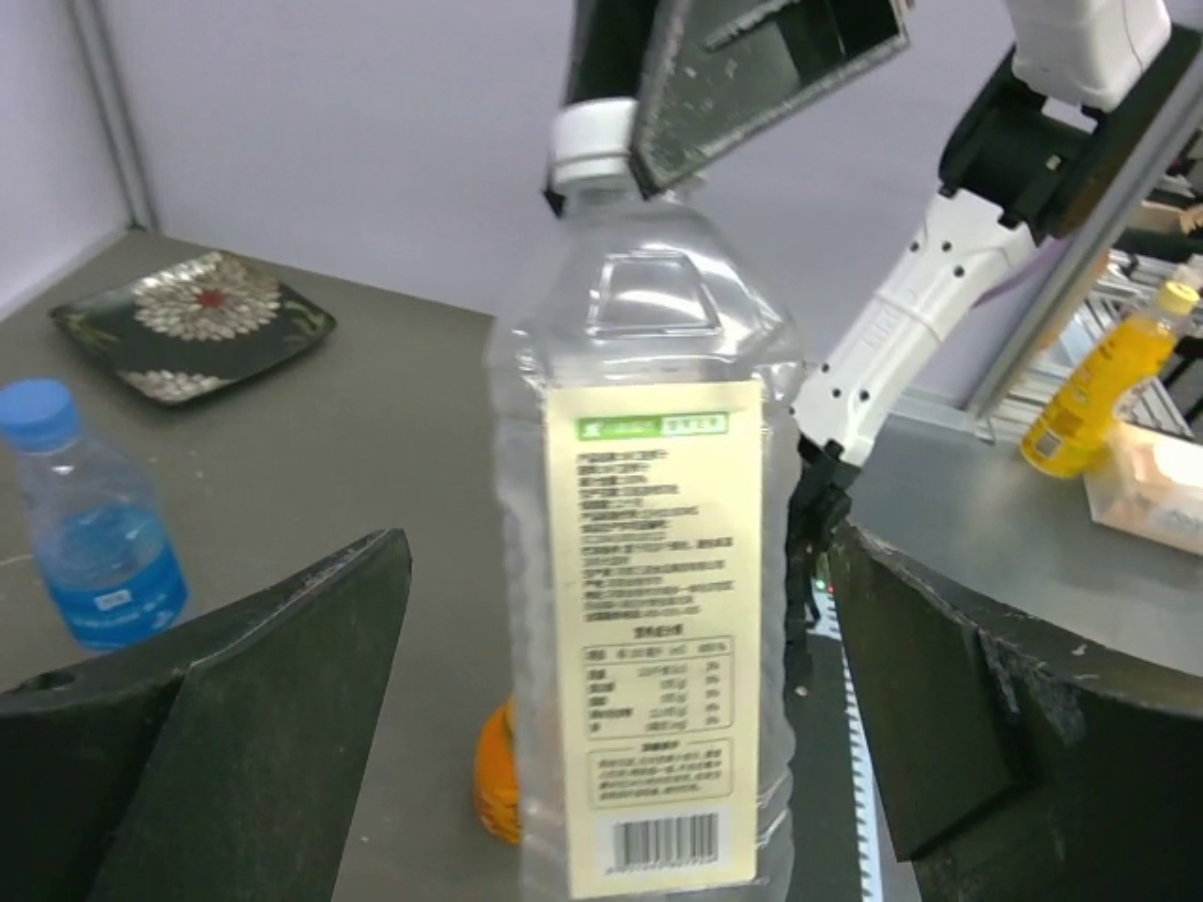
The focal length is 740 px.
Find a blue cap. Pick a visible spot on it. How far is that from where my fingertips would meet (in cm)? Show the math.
Where the fingertips would meet: at (615, 547), depth: about 14.9 cm
Blue cap: at (40, 418), depth: about 34.2 cm
Ahead = object depth - fingertip depth = 34.2 - 14.9 = 19.3 cm
Right of the fingertips: about -27.0 cm
Down from the fingertips: about -3.5 cm
Straight-line distance = sqrt(ahead^2 + right^2 + down^2) = sqrt(19.3^2 + (-27.0)^2 + (-3.5)^2) = 33.4 cm
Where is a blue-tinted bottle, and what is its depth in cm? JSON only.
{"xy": [98, 534], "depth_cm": 38.9}
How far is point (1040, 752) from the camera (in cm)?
7.4
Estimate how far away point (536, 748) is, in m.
0.19
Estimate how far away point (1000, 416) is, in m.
0.86
